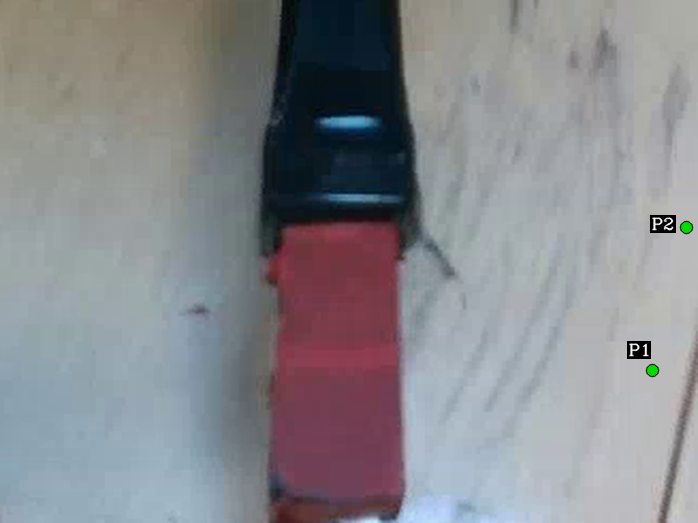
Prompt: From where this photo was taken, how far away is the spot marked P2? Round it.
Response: 34 centimeters

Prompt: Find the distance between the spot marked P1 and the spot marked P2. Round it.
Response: 4 centimeters

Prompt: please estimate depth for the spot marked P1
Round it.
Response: 32 centimeters

